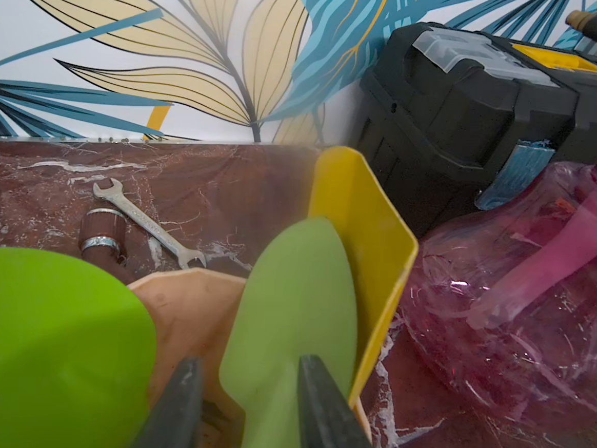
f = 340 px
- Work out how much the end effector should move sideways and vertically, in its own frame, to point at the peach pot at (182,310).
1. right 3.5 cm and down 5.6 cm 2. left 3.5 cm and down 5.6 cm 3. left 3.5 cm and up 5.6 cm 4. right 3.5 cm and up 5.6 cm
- 2.
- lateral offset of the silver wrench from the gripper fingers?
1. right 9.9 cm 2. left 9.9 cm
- 2.
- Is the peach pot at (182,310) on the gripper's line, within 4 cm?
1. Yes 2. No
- 2.
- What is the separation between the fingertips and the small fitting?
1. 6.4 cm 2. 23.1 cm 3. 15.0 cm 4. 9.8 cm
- 2.
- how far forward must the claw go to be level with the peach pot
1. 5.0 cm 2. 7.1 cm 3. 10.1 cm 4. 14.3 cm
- 2.
